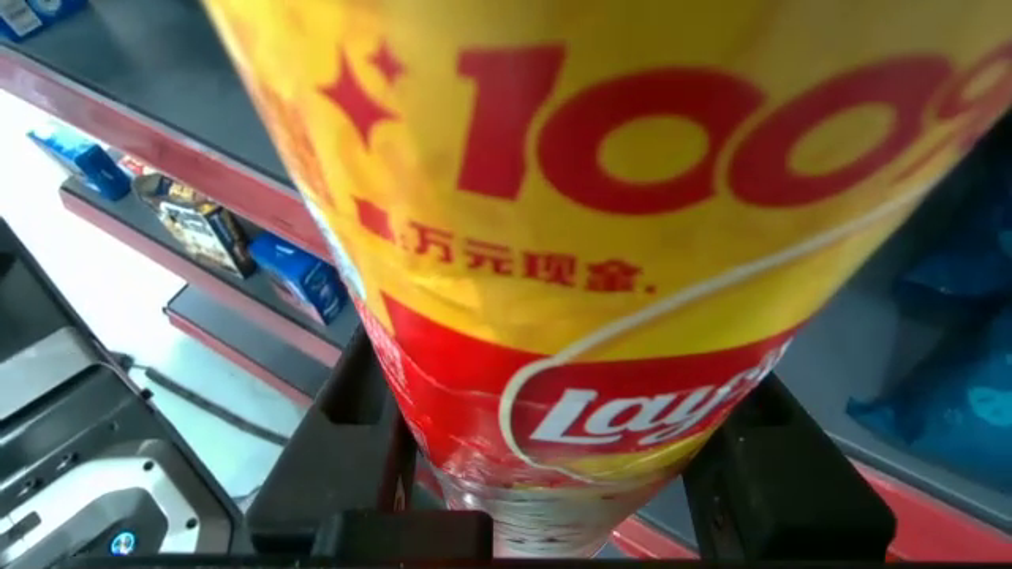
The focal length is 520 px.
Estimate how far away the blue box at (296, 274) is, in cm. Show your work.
Real size: about 14.9 cm
Opposite edges: (250, 244), (342, 305)
Apparent size = sqrt((342 - 250)^2 + (305 - 244)^2) = 110 px
Distance = focal length * real size / apparent size = 520 * 14.9 / 110 = 70.4 cm
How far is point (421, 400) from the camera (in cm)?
7.1
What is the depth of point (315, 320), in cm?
77.4
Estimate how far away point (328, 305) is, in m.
0.746
